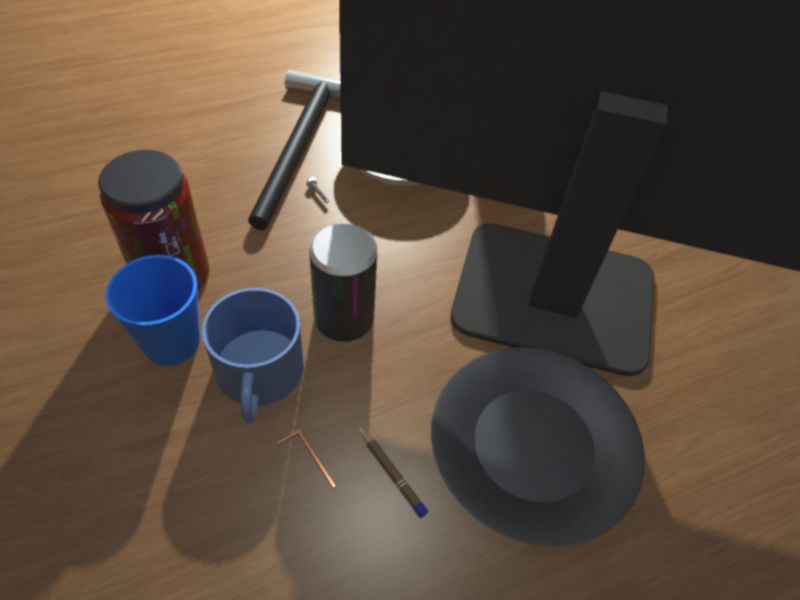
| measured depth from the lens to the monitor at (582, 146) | 61.0 cm |
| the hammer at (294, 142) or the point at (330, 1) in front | The hammer at (294, 142) |
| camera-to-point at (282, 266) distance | 79.9 cm |
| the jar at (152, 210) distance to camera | 64.7 cm |
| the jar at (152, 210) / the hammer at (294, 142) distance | 28.7 cm |
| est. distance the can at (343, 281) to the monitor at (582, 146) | 24.9 cm |
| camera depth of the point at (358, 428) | 68.2 cm |
